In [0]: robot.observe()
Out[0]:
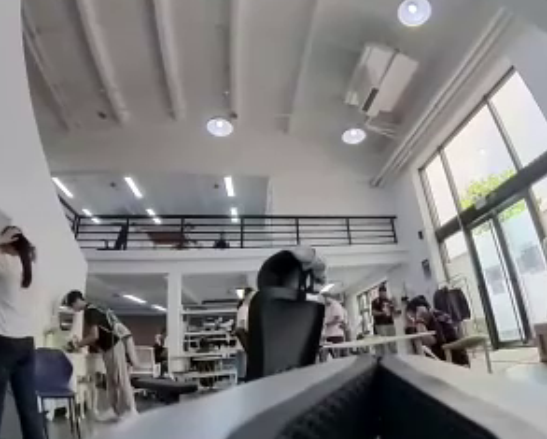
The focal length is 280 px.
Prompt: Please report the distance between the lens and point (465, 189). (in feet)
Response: 15.4 feet.

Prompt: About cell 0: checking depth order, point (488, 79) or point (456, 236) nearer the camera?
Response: Point (488, 79).

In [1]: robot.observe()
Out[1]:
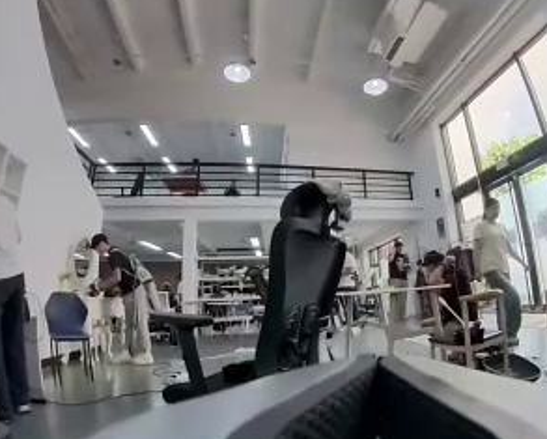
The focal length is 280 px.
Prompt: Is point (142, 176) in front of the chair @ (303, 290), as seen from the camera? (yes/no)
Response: No.

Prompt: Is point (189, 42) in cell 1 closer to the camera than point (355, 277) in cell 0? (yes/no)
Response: Yes.

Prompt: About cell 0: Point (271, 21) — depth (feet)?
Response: 15.6 feet.

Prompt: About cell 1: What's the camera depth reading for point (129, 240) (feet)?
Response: 23.4 feet.

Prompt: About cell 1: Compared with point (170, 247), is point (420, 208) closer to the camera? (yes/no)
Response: Yes.

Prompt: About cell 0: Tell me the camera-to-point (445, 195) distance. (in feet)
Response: 17.6 feet.

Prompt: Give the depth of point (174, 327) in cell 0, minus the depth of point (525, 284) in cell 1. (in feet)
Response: 7.6 feet.

